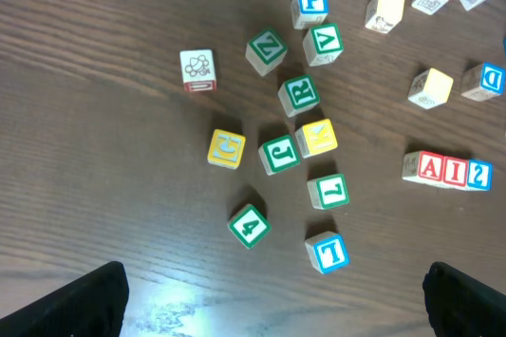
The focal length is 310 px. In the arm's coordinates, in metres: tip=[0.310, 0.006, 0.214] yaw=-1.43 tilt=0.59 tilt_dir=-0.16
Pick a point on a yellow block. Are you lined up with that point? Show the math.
Yellow block: at (228, 142)
Going straight down, the gripper lands at: (231, 229)
Offset right in the image ≈ -0.005 m
Offset up in the image ≈ 0.080 m
Image right, in the arm's axes = (cos(yaw), sin(yaw)) = (cos(-1.43), sin(-1.43)) = (0.140, -0.990)
Image up, in the arm's axes = (-sin(yaw), cos(yaw)) = (0.990, 0.140)
Move = offset right × image right + offset up × image up = -0.005 × (0.140, -0.990) + 0.080 × (0.990, 0.140) = (0.079, 0.016) m
Goal = tip + move = (0.310, 0.006) + (0.079, 0.016) = (0.389, 0.022) m
Distance to move = √(0.079² + 0.016²) = 0.081 m
Lined up (within 0.02 m)? 0.081 ≥ 0.02, so no
